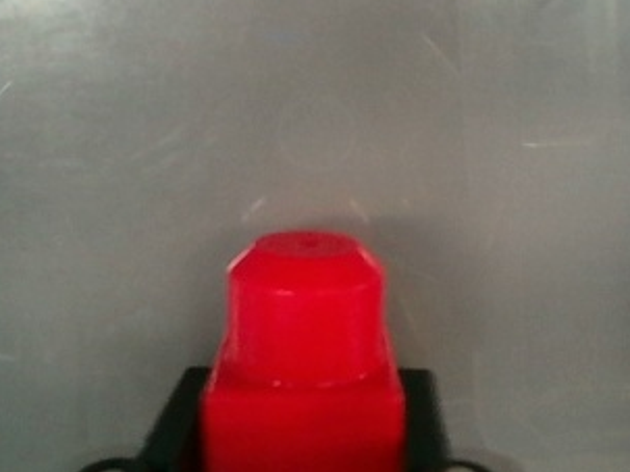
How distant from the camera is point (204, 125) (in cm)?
14.9

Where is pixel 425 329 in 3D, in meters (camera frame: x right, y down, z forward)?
(0.022, 0.018, 0.159)

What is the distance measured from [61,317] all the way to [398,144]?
0.238 ft

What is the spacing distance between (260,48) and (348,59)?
16 mm

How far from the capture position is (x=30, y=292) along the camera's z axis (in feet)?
0.52

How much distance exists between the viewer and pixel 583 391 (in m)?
0.16

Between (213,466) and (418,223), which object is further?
(418,223)

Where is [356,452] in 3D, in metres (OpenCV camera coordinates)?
(0.007, 0.034, 0.131)

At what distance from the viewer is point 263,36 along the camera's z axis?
0.14 metres

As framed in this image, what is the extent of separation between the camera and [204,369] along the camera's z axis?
16.1cm

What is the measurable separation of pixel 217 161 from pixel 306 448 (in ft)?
0.18

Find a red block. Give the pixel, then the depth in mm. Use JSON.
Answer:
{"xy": [300, 448], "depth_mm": 132}

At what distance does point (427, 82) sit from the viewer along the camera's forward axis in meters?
0.15

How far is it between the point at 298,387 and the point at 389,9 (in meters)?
0.07

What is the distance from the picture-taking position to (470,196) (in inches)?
5.97

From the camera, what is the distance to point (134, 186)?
0.15m
